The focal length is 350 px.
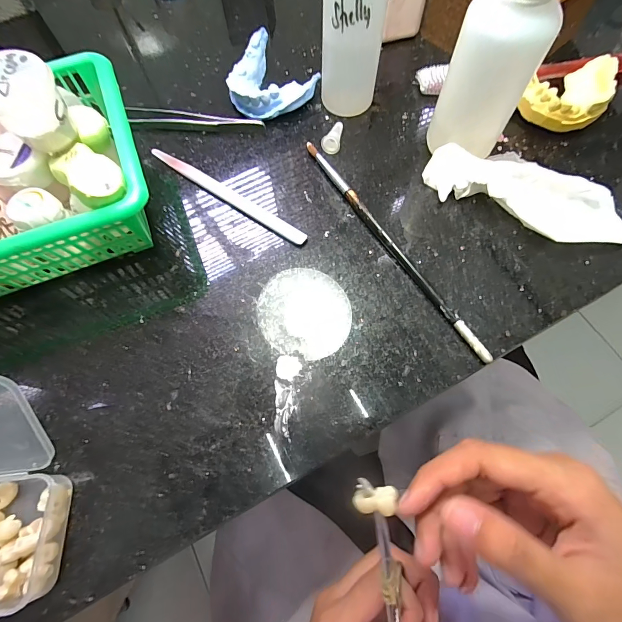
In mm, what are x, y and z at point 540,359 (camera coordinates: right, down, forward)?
(793, 167, 1204)

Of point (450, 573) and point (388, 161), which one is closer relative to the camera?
point (450, 573)

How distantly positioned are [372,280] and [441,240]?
55mm

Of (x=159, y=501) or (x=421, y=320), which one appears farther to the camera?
(x=421, y=320)

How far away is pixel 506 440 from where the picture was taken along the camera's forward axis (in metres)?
0.362

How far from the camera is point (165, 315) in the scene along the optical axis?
0.706ft

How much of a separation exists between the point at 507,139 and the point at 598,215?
8.3 cm

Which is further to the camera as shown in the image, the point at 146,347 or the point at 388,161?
the point at 388,161

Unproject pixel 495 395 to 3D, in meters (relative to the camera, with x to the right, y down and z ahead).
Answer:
(0.202, 0.093, 0.380)

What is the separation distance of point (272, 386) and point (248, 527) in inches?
11.32

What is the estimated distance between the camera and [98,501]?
17.9 cm

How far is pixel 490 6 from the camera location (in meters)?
0.170

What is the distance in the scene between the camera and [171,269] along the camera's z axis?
22.8cm

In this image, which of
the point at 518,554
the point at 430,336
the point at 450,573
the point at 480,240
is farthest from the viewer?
the point at 480,240

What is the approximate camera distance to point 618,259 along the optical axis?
221 millimetres

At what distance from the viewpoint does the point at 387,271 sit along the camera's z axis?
0.728 feet

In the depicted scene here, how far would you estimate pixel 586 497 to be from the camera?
0.472ft

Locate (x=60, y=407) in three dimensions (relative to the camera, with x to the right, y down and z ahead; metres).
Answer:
(-0.142, 0.054, 0.196)

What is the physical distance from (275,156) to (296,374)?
0.162 m

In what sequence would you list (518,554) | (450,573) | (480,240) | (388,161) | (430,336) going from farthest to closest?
(388,161)
(480,240)
(430,336)
(450,573)
(518,554)

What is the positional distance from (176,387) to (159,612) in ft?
2.918

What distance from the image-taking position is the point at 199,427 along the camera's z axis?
0.191 meters

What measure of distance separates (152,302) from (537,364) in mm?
1356
